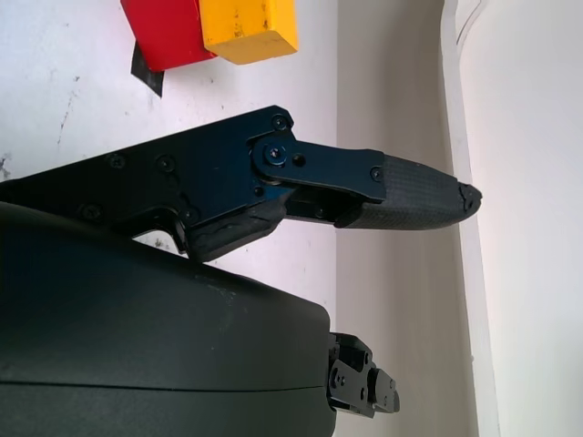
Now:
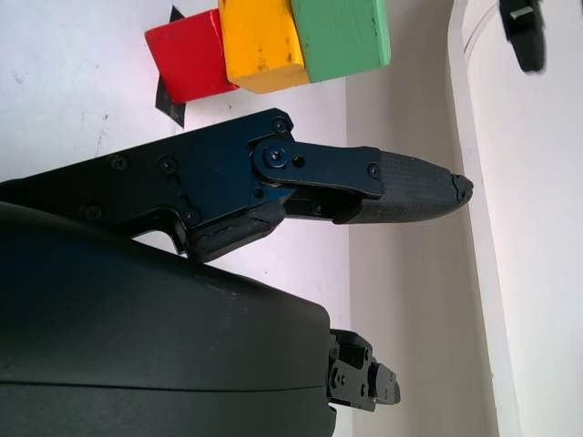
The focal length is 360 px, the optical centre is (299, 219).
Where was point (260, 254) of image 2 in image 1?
hidden
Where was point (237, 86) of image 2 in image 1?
[214, 55]
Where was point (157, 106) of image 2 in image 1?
[133, 73]
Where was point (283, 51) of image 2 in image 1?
[260, 17]
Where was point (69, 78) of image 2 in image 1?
[35, 33]
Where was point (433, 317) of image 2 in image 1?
[417, 304]
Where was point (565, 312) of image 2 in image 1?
[548, 302]
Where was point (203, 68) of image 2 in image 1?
[180, 35]
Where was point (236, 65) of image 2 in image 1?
[212, 30]
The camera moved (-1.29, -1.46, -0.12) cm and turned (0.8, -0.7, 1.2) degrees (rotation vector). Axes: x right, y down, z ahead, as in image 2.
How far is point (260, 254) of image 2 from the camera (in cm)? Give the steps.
Match in image 1: hidden, so can't triangulate
Depth by eye ≈ 34.8 cm
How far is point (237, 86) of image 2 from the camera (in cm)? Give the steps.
Match in image 1: (214, 55)
Lens distortion: small
With the camera's turn undone = (214, 55) rotated by (-0.8, 0.7, -1.2) degrees = (216, 63)
Shift in y = 63 - 86 = -23 px
Pixels from centre = 63 - 219 = -156 px
Depth = (focal length * move down - pixels from centre * move ahead) / shift = (360 * (-1.46) - (-156) * (-0.12)) / (-23) = (-525.6 - 18.72) / (-23) = -544.32 / (-23) = 23.7 cm
